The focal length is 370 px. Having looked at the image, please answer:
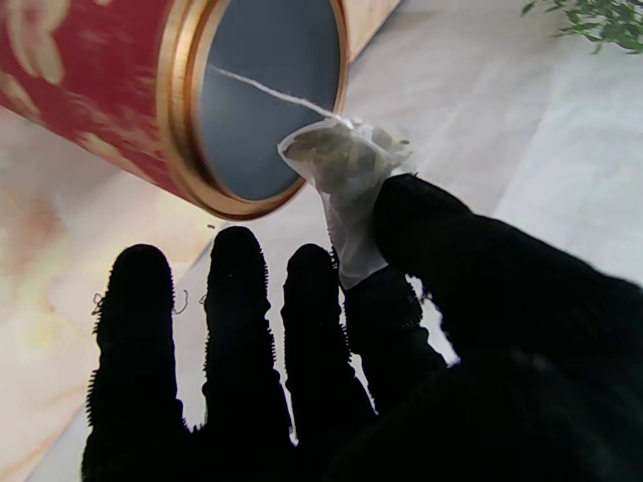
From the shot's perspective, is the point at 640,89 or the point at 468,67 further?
the point at 468,67

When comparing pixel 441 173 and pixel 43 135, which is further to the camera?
pixel 441 173

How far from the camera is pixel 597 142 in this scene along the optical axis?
1.197ft

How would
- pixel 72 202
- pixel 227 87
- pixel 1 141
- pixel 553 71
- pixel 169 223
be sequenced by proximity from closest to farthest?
pixel 227 87, pixel 1 141, pixel 72 202, pixel 169 223, pixel 553 71

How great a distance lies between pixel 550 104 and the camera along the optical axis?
16.11 inches

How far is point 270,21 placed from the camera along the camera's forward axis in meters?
0.114

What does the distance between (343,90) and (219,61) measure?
0.261ft

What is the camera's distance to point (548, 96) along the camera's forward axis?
0.417 meters

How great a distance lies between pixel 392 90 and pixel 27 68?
46.6 cm

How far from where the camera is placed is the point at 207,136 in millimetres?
111

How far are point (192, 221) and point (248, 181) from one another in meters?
0.248

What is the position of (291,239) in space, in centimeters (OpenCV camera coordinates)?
(-3.3, -0.1, 40.2)

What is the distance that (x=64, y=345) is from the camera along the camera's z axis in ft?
0.946

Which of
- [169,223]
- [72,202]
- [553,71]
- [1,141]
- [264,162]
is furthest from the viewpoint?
[553,71]

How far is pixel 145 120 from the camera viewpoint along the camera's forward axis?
0.342 feet

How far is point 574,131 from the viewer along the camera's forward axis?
1.239 feet

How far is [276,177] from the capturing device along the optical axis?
151 mm

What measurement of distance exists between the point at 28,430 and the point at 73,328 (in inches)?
3.55

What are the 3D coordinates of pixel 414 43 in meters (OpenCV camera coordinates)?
(0.146, -0.313, 0.576)

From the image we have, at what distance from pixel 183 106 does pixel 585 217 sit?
1.134 feet

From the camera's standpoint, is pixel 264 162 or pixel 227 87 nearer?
pixel 227 87

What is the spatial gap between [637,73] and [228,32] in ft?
1.635

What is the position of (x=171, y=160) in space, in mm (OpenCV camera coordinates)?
(-46, -25, 110)
